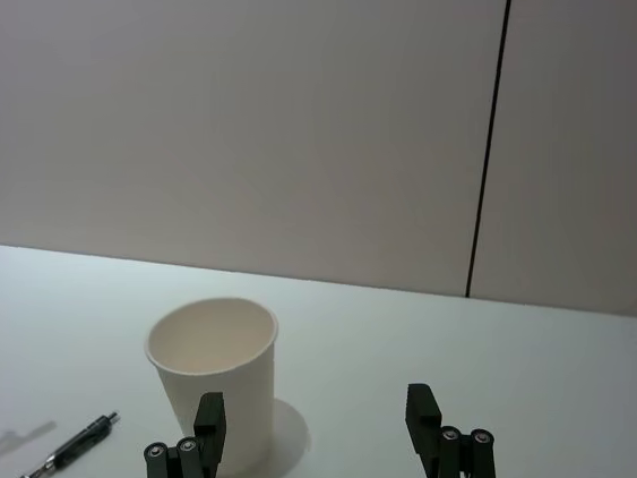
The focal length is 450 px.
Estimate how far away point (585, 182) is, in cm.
42.3
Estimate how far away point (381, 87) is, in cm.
43.5
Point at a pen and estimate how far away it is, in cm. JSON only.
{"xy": [97, 429], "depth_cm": 35.9}
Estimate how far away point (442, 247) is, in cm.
50.1
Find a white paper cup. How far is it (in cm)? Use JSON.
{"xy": [213, 344], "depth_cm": 33.8}
